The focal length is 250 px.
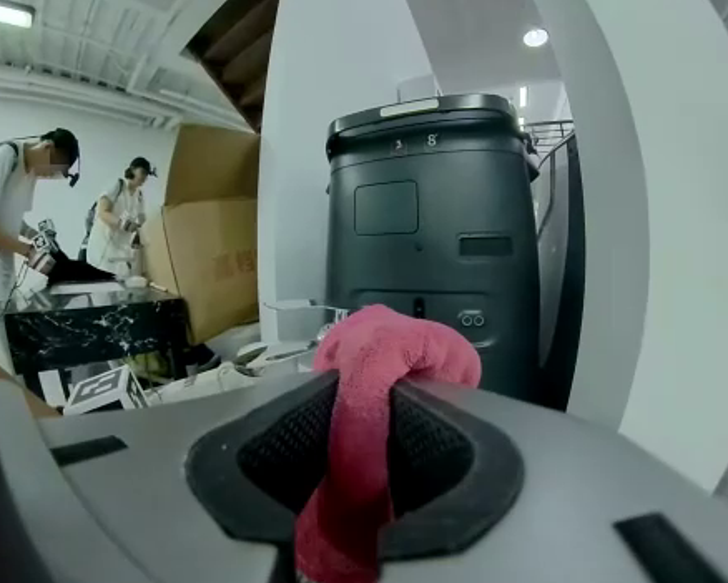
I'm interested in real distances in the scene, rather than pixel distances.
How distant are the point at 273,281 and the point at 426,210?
1.659 feet

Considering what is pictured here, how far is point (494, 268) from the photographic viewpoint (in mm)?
495

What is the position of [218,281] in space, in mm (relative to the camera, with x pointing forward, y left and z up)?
(795, 500, 22)

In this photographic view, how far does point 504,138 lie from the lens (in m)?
0.449

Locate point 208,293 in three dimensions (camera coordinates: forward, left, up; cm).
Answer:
(76.6, 51.8, -2.0)

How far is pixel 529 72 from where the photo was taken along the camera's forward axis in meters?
2.836

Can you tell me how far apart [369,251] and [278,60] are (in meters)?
0.795

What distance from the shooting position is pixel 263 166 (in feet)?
2.375

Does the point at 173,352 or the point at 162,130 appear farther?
the point at 162,130

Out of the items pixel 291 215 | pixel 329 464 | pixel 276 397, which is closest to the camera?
pixel 276 397

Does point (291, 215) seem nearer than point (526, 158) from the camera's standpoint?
No

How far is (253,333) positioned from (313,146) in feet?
2.543

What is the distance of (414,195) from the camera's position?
52.1cm

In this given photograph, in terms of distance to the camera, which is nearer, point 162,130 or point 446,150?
point 446,150

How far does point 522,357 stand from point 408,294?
303 mm

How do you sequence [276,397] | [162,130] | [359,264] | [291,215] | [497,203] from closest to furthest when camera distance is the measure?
[276,397]
[497,203]
[359,264]
[291,215]
[162,130]

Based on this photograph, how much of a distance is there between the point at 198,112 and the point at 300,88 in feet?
8.722

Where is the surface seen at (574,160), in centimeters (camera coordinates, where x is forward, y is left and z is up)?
(51.7, -59.6, 34.1)

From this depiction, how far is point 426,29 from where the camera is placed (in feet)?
7.464

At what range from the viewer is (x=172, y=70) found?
1.429m

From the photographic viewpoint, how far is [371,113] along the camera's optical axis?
0.467 meters

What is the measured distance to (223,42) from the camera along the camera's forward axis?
1248 mm

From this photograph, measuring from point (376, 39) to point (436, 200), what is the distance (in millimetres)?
1531
